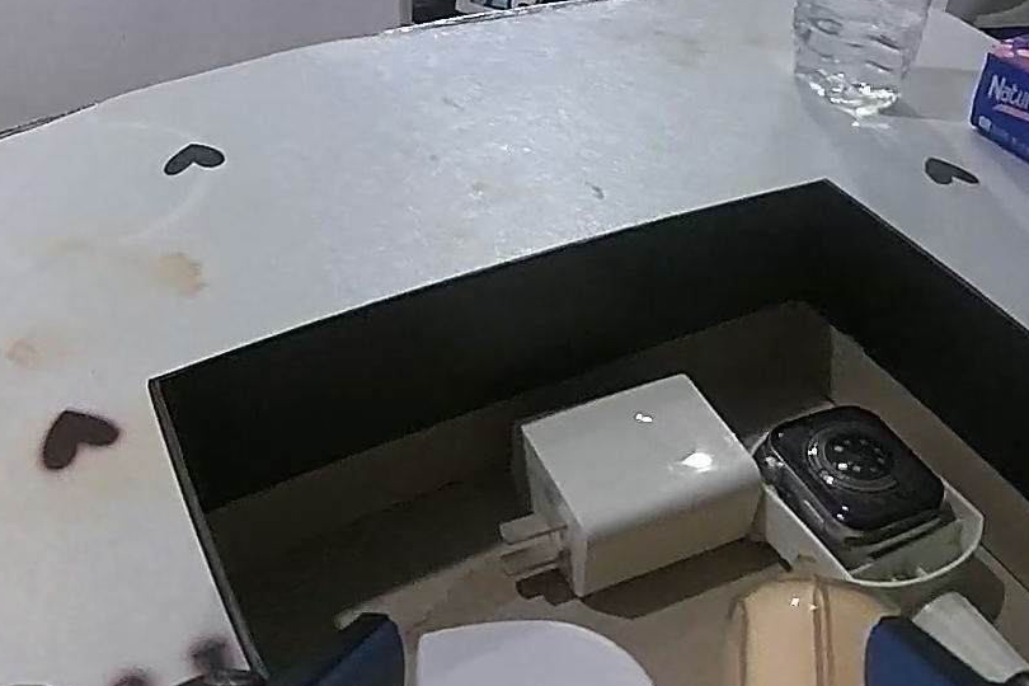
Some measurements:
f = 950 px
Which border of the image, left or right, is farther from the smartwatch at (844,482)?
Answer: left
If the arm swaps the places of the white charger at (639,475) and the smartwatch at (844,482), which way does the white charger at (639,475) travel in the image, right or left?
Answer: right
